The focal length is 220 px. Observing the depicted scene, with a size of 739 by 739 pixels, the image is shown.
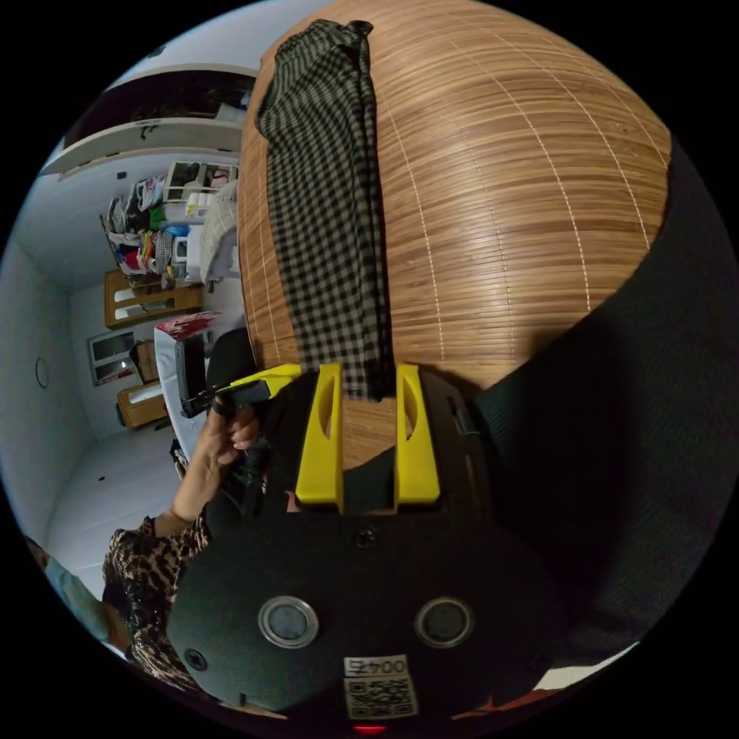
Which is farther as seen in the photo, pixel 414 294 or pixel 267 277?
pixel 267 277

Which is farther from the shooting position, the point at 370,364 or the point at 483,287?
the point at 370,364

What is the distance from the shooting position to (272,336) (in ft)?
1.187

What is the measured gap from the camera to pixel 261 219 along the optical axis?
30.4 centimetres

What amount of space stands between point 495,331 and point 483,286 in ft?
0.119

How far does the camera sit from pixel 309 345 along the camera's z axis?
28.5 centimetres

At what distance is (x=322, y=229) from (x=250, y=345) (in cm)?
35.8

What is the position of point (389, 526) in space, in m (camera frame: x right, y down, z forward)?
(0.005, 0.039, 0.047)

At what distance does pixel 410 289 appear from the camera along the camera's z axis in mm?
187

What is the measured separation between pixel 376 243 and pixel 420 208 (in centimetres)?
5.3

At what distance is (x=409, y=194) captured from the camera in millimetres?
155

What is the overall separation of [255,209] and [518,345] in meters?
0.480

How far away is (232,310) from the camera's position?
7.467ft

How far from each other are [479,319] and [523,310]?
0.036 meters

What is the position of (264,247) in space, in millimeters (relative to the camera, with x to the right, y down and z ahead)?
(-188, -226, 315)

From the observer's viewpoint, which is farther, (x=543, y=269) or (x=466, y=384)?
(x=466, y=384)

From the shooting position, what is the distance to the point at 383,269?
0.648ft

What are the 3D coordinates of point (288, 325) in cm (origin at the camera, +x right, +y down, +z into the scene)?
(-13.0, -8.0, 32.2)

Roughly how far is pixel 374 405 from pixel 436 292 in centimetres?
14.7

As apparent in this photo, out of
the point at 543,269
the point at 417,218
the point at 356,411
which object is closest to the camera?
the point at 543,269

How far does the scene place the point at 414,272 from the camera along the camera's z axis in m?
0.180

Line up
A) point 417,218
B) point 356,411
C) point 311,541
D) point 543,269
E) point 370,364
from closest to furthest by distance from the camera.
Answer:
point 311,541 → point 543,269 → point 417,218 → point 370,364 → point 356,411

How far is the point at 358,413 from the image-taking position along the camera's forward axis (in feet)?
0.928
